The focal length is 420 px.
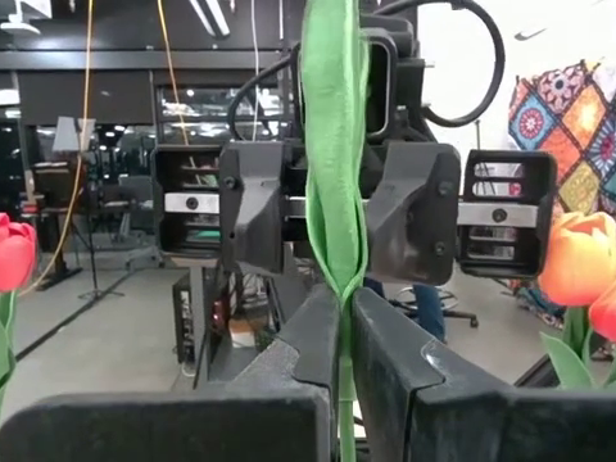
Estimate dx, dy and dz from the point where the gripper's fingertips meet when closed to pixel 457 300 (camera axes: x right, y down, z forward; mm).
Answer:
(1220, 556, 3304)

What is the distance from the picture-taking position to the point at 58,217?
380.0cm

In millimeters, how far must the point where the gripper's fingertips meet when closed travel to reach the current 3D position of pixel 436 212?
87

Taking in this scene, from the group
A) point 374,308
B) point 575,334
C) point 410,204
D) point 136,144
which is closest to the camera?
point 374,308

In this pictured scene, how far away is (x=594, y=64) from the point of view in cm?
231.0

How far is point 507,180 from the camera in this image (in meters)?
0.188

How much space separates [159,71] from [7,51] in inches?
58.31

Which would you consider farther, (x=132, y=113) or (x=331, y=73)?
(x=132, y=113)

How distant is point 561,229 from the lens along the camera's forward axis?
189mm

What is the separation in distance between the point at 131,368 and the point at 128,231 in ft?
7.182

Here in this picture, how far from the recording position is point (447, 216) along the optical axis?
17.9 cm

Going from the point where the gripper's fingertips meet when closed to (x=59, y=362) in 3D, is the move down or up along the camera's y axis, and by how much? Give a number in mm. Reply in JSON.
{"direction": "down", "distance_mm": 772}

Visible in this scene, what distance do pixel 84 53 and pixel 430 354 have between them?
16.478ft

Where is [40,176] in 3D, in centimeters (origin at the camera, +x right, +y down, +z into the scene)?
(-239.8, -48.9, 368.3)

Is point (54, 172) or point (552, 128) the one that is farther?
point (54, 172)

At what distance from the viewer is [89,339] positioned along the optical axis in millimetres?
2777

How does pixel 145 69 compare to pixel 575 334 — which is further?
pixel 145 69

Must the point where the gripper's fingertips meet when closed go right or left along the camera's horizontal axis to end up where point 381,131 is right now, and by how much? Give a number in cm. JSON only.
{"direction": "right", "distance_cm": 2.7}

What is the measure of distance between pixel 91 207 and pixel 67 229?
284 mm

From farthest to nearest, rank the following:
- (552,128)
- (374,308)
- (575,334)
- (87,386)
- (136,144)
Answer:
1. (136,144)
2. (552,128)
3. (87,386)
4. (575,334)
5. (374,308)

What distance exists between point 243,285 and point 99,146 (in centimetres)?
241.5

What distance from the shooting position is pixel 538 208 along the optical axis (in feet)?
0.597

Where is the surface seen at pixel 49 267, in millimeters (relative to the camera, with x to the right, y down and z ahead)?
(-2481, 351, 3938)

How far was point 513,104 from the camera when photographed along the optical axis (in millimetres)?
3044

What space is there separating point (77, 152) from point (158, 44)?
1378mm

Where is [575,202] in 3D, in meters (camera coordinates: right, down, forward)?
(1.619, -0.175, 2.504)

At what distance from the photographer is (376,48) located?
0.648ft
